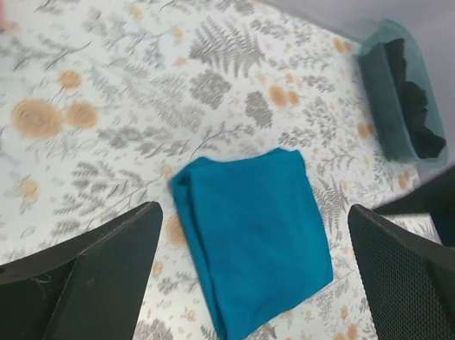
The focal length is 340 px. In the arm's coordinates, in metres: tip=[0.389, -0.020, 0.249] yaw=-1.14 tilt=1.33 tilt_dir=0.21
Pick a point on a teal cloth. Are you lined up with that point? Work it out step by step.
Teal cloth: pixel (249, 214)
Where the gripper would land, going straight down: (81, 255)
Offset right in the image: about 0.186 m
Offset up in the image: about 0.067 m
Image right, in the arm's axes = (cos(yaw), sin(yaw)) = (cos(-1.14), sin(-1.14)) = (0.418, -0.909)
Image up, in the arm's axes = (-sin(yaw), cos(yaw)) = (0.909, 0.418)
Move = offset right * image right + offset up * image up = 0.186 * (0.418, -0.909) + 0.067 * (0.909, 0.418) = (0.139, -0.141) m
New position = tip + move = (0.389, -0.020) + (0.139, -0.141) = (0.528, -0.161) m
Length of the move = sqrt(0.139^2 + (-0.141)^2) = 0.198 m
Lined up (within 0.02 m)? 0.198 >= 0.02, so no
